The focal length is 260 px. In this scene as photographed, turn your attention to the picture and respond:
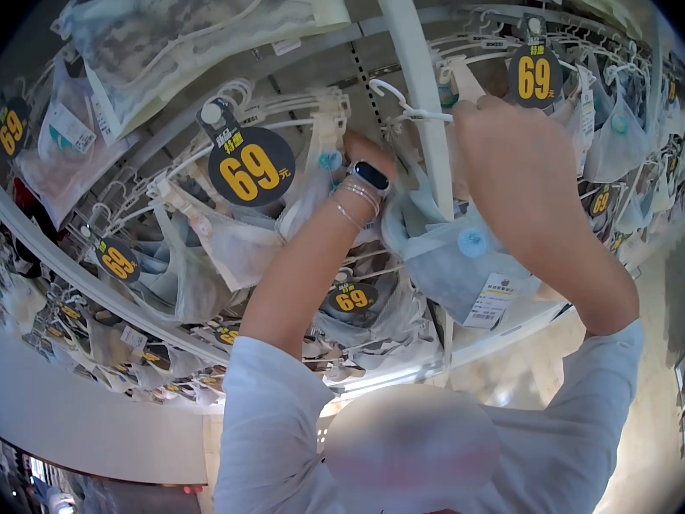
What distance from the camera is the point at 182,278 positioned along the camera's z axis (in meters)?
0.40

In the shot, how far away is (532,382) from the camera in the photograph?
1059 millimetres

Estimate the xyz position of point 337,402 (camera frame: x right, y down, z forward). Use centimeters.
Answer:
(-3.2, 89.2, 144.1)

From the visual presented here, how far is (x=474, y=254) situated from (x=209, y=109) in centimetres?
29.9

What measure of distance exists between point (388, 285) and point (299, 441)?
1.254 feet

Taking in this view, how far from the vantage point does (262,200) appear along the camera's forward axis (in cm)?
30.0

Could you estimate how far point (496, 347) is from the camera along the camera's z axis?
3.942 ft

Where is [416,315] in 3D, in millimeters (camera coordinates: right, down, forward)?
(192, 152, 658)

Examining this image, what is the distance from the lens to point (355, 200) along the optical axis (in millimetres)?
302

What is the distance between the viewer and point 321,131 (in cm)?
28.6

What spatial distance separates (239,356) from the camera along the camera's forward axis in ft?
0.79

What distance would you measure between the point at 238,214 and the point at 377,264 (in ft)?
1.18

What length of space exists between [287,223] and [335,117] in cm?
14.6

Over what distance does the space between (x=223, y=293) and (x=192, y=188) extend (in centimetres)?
21.6

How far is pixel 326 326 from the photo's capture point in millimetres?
562

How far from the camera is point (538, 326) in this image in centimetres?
104.6

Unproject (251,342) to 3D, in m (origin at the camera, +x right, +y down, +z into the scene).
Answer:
(-0.094, 0.087, 0.250)

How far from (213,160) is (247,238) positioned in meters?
0.11
